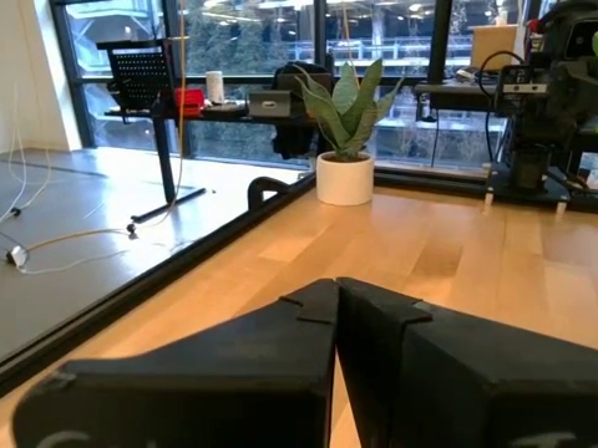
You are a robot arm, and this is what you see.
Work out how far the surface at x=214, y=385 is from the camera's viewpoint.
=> 0.04m
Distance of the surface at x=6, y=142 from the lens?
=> 3.95m
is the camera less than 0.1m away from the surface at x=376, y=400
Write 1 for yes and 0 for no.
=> 1
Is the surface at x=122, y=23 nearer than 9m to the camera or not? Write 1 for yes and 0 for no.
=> 1
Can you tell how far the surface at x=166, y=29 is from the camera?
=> 3.34m
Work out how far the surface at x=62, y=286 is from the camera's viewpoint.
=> 2.01m
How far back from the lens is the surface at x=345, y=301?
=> 0.09m
